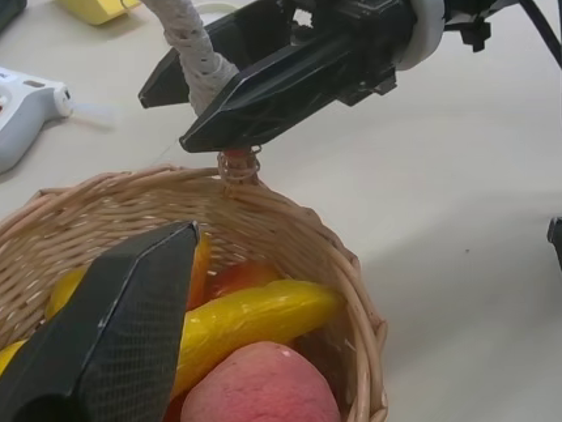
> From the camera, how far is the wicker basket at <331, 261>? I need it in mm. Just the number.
224
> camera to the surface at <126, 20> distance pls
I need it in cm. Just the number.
60.3
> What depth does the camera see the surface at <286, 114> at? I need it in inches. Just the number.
6.9
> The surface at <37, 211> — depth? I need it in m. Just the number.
0.242
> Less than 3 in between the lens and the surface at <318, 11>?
no
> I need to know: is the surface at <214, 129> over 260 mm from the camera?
no
